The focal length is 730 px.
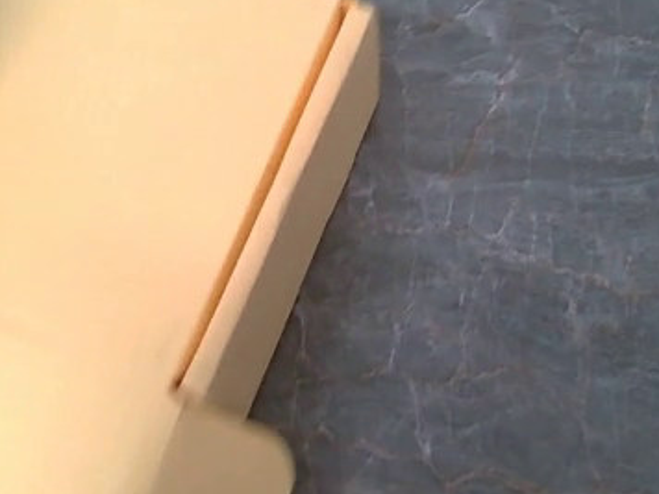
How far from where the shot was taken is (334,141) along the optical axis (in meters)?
0.179

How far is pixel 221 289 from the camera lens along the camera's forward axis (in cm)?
15.2

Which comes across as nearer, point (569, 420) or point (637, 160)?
point (569, 420)

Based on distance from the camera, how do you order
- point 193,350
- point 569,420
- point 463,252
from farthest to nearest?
point 463,252, point 569,420, point 193,350

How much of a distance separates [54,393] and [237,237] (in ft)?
0.165

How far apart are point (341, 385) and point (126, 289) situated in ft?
0.198

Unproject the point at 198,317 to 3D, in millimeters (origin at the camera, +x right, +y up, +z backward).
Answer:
(-27, -15, -149)

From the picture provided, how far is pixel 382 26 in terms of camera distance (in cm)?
22.3

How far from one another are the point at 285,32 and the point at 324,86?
0.69 inches

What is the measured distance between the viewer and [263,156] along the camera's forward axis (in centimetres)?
16.2

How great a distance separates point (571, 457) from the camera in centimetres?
16.6

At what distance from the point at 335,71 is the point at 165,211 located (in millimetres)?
51

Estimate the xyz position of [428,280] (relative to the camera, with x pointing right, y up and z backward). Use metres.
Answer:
(0.025, -0.009, -0.189)

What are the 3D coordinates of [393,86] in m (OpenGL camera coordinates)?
(0.018, 0.046, -0.214)

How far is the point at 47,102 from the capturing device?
7.05 inches

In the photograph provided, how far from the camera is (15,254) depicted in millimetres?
162

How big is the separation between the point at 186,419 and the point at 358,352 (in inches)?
2.22

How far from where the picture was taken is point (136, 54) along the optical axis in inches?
7.10

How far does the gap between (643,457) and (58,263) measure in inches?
5.49

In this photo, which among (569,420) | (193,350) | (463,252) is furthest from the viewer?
(463,252)

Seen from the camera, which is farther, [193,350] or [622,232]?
[622,232]

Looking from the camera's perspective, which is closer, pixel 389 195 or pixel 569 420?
pixel 569 420

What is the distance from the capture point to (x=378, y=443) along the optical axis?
0.175 meters
